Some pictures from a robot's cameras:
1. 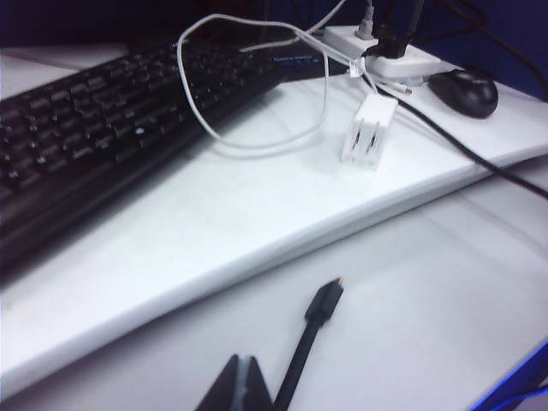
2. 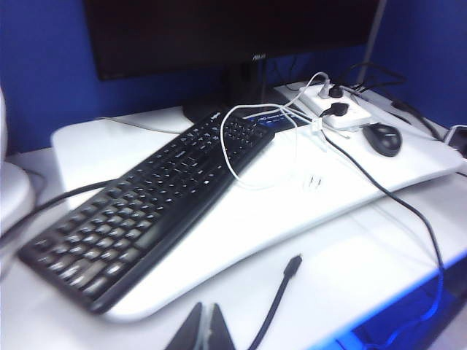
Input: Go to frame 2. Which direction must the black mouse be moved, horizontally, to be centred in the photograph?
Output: left
